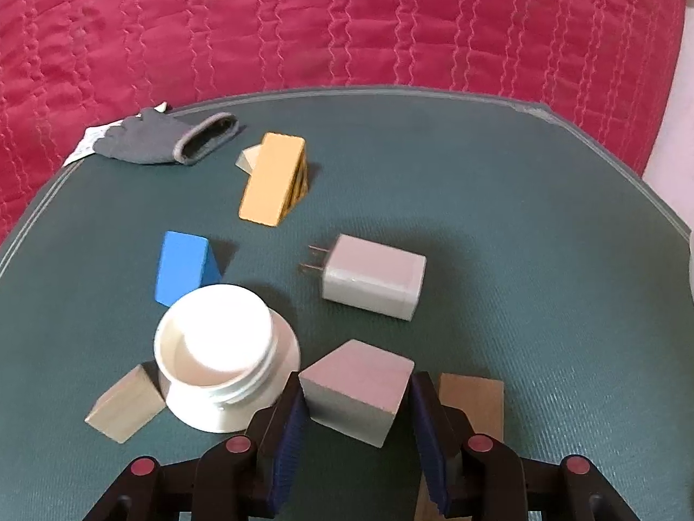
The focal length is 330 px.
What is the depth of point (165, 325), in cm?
12.0
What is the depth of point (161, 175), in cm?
24.4
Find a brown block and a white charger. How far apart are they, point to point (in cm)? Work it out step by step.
Brown block: pixel (133, 400), depth ≈ 10.3 cm
White charger: pixel (370, 276), depth ≈ 14.5 cm
Offset across the image ≈ 10.5 cm
Depth offset = 14.5 - 10.3 = 4.2 cm
Distance = √(offset across the image² + depth offset²) = √(10.5² + 4.2²) = 11.3 cm
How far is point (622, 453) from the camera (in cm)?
10.8
